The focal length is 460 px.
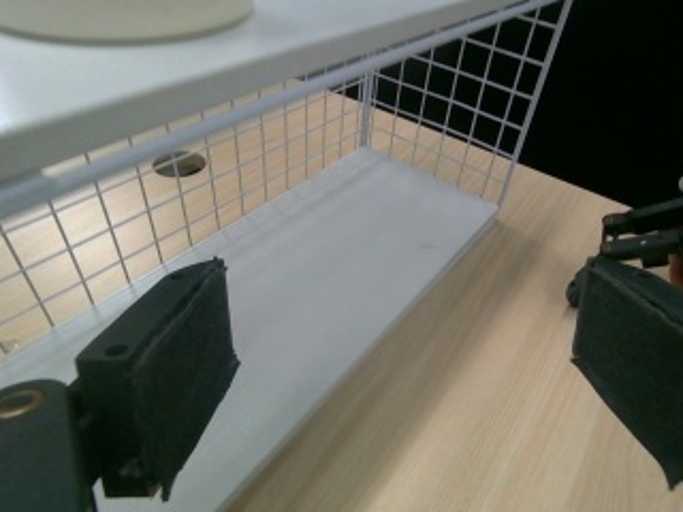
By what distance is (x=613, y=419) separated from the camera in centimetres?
27.4

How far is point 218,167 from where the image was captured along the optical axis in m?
0.450

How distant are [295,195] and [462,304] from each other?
16.7 cm

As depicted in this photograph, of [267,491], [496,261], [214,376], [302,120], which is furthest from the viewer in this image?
[302,120]

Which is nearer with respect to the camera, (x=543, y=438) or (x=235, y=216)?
(x=543, y=438)

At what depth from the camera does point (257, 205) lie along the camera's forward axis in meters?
0.410

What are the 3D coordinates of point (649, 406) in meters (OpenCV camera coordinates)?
(0.051, 0.025, 0.073)

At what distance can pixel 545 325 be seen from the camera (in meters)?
0.328

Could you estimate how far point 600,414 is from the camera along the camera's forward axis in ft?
0.907

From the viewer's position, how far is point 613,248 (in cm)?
32.4

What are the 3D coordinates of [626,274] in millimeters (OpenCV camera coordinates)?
(54, 3, 85)

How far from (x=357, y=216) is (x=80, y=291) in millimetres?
210

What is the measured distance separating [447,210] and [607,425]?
203mm

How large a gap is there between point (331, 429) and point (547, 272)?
0.223 meters

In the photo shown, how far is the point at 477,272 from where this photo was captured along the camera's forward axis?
0.366 metres

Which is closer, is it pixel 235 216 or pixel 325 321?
pixel 325 321

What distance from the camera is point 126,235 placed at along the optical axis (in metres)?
0.368

